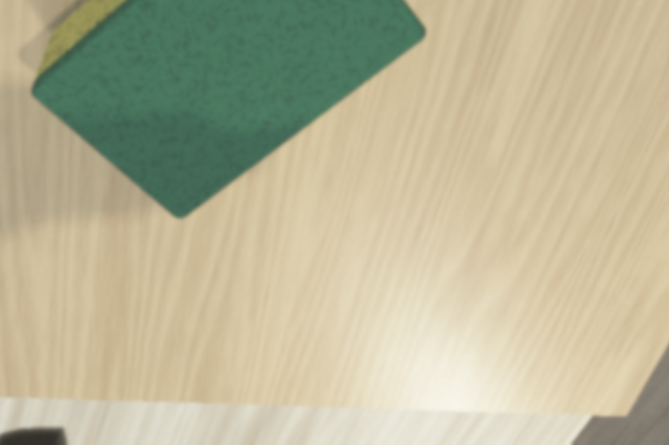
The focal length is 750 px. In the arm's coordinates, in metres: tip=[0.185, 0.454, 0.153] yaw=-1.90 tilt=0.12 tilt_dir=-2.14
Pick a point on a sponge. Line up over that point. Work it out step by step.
Sponge: pixel (226, 35)
Spot straight below the gripper: (278, 68)
Offset right in the picture: about -0.013 m
Offset up in the picture: about 0.009 m
Picture right, in the arm's axes = (cos(yaw), sin(yaw)) = (cos(-1.90), sin(-1.90)) = (-0.323, -0.946)
Picture up, in the arm's axes = (-sin(yaw), cos(yaw)) = (0.946, -0.323)
Move = offset right * picture right + offset up * picture up = -0.013 * (-0.323, -0.946) + 0.009 * (0.946, -0.323) = (0.013, 0.009) m
Goal = tip + move = (0.185, 0.454) + (0.013, 0.009) = (0.198, 0.463) m
Distance to move = sqrt(0.013^2 + 0.009^2) = 0.016 m
Already lined up (within 0.02 m)? 0.016 < 0.02, so yes
